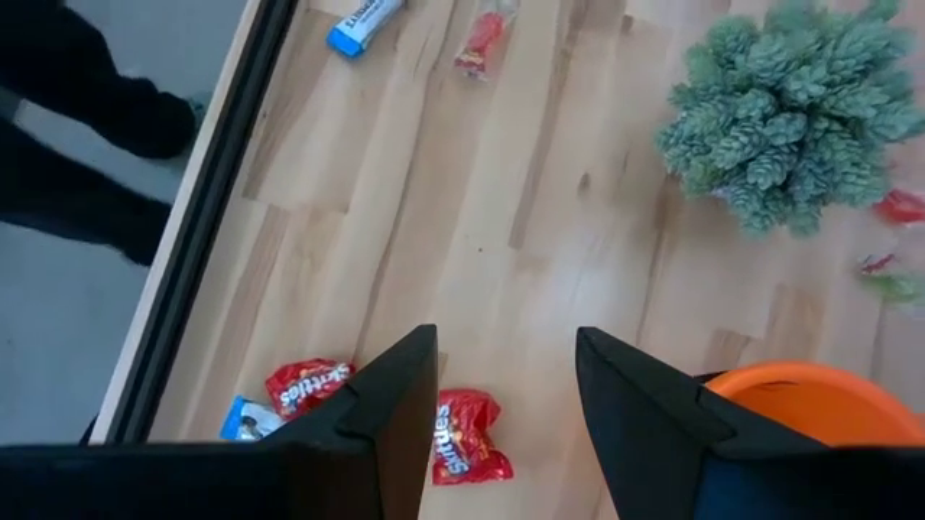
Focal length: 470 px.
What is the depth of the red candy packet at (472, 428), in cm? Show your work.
Physical span ≈ 6.7 cm
Edge pixels: (472, 390), (472, 483)
Apparent span = 483 - 390 = 93 px
Depth = focal length · physical span / apparent span = 470 · 6.7 / 93 = 33.9 cm
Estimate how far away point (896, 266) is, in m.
0.374
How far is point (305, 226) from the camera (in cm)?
37.7
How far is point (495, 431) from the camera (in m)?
0.362
